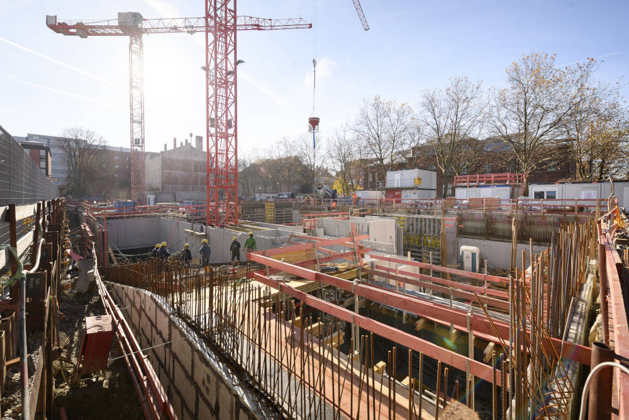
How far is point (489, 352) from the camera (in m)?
5.379
